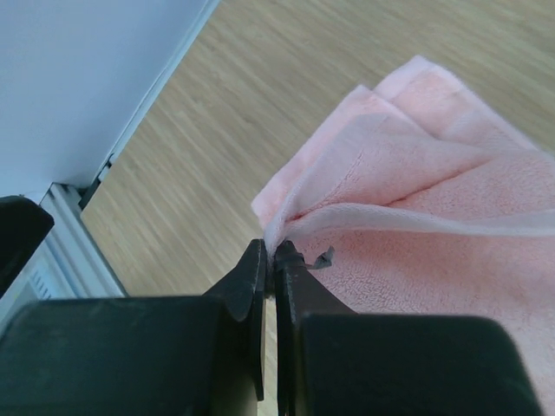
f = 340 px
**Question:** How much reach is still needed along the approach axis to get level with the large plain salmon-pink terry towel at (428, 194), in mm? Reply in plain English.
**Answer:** The axial distance from the jaws to the large plain salmon-pink terry towel at (428, 194) is 66 millimeters.

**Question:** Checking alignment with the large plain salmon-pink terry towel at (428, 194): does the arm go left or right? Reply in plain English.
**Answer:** The large plain salmon-pink terry towel at (428, 194) is positioned to the gripper's right.

